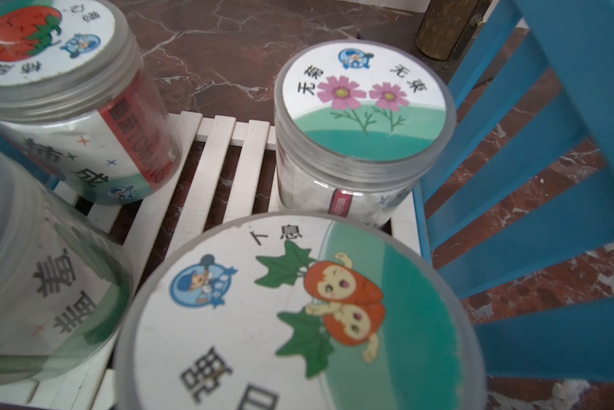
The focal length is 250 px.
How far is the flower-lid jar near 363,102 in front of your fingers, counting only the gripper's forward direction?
Around 2.4 in to go.

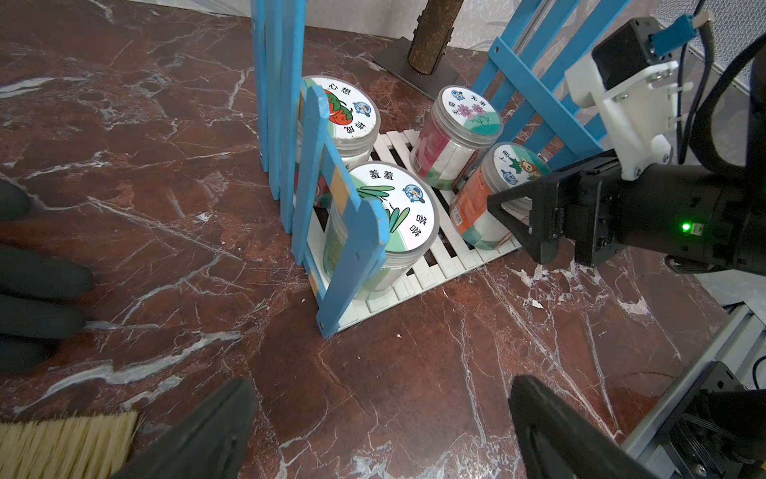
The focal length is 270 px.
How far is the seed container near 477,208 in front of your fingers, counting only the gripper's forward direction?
Around 8.2 in to go.

